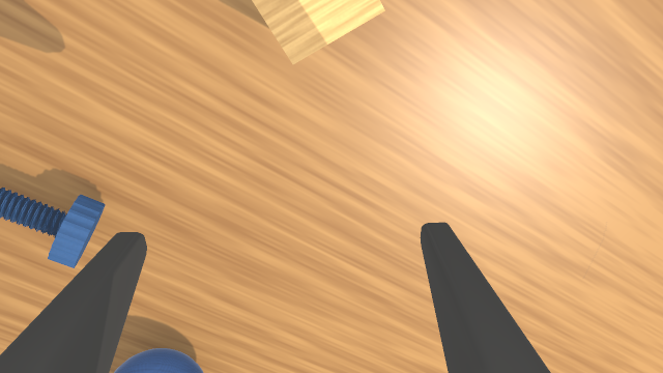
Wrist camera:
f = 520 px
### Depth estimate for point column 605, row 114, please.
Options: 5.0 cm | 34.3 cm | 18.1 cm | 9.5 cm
18.1 cm

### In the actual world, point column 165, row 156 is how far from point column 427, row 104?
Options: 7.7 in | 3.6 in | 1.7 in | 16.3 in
3.6 in

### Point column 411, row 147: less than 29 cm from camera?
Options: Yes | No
Yes

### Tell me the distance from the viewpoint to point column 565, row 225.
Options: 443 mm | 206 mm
206 mm

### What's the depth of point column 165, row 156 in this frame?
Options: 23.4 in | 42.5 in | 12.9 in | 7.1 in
7.1 in

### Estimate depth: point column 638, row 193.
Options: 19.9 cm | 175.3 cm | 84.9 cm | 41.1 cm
19.9 cm

